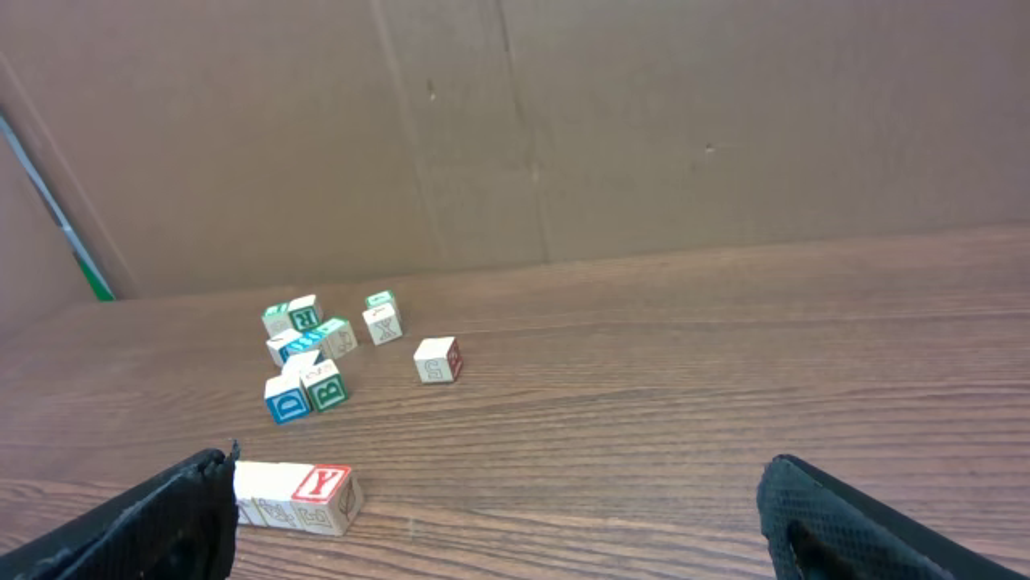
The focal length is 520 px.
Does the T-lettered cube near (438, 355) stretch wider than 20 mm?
Yes.

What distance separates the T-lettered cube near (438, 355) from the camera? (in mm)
About 454 mm.

